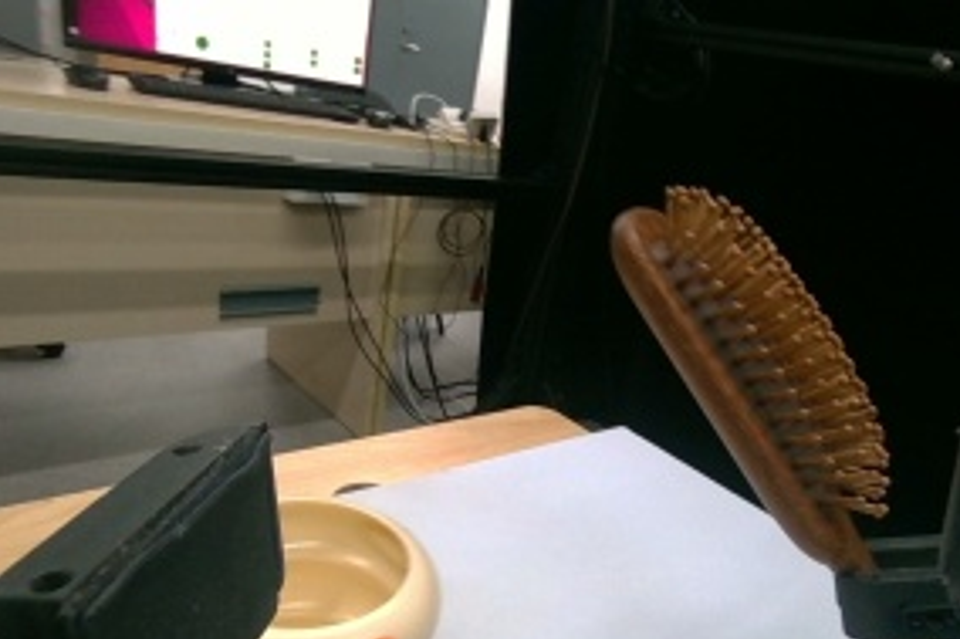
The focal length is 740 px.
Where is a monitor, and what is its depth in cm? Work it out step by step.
Position in the image: (282, 42)
Edges: (69, 45), (366, 45)
Size in the image = 366 - 69 = 297 px
Physical size ≈ 59.8 cm
Distance from the camera = focal length * physical size / size in the image = 740 * 59.8 / 297 = 149.0 cm
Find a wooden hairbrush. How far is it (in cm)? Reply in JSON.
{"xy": [741, 326], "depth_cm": 21.8}
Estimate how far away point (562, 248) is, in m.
1.465
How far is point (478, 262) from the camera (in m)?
1.793
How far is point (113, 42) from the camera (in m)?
1.425
